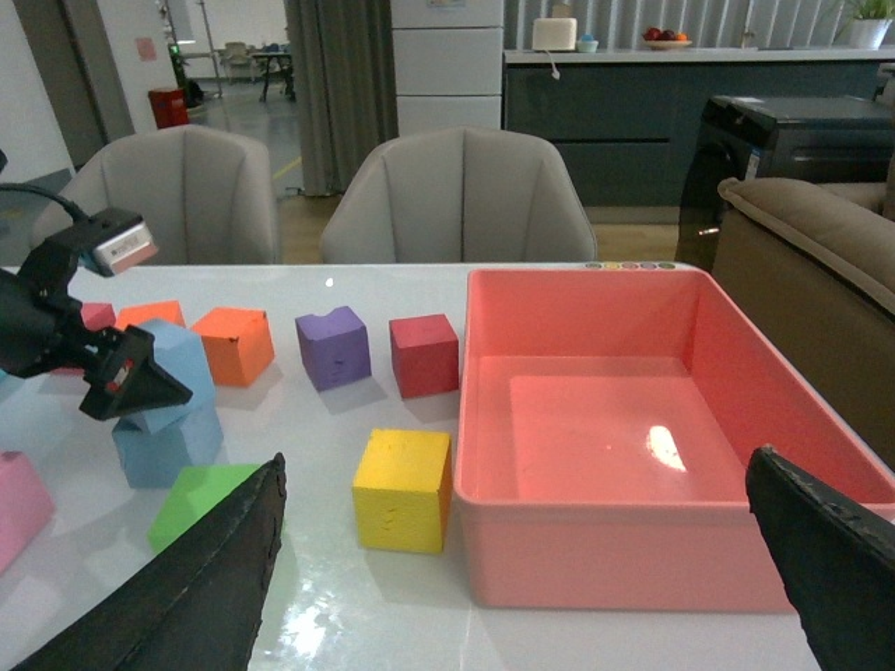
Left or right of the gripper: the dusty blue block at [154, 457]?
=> Pretty sure it's left.
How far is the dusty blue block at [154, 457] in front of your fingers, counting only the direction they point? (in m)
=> Looks like 0.26 m.
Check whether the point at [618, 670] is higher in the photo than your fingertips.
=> No.
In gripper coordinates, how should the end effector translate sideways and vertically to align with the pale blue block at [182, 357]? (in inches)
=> Aligning the claw with the pale blue block at [182, 357] in the gripper's own frame takes 8 in to the left and 6 in down.
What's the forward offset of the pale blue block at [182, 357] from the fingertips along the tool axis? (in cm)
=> Around 29 cm to go.
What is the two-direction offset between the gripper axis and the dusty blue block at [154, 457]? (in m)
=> It's 0.24 m to the left and 0.23 m down in the gripper's frame.
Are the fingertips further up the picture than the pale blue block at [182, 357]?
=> No.
